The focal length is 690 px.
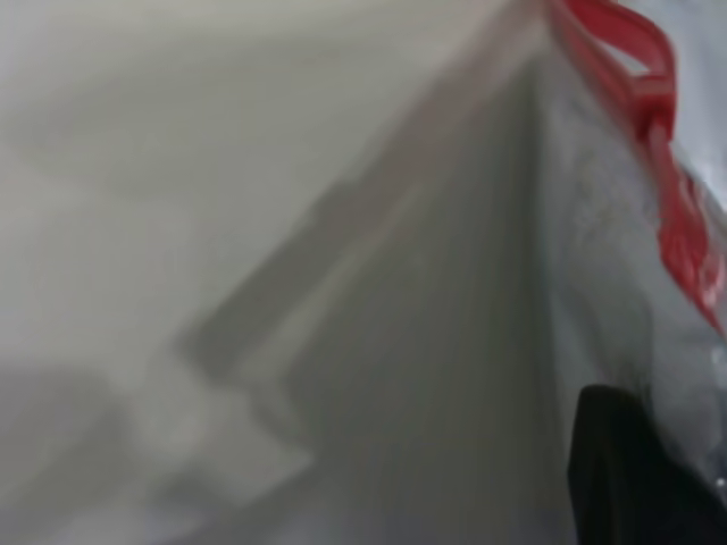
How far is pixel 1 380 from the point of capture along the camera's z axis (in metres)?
0.113

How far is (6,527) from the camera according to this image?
109 mm

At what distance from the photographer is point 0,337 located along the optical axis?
0.114 meters
